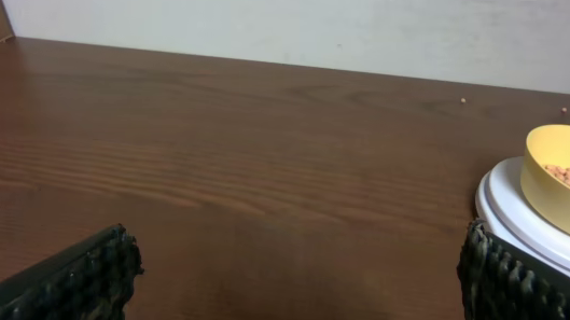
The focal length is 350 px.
Q: What's the remaining forward stroke to the bowl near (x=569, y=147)? Use inches. Format: JSON
A: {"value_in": 8}
Q: how much to nudge the hand left or right for the bowl
Use inches. Format: JSON Positive means right.
A: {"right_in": 10}
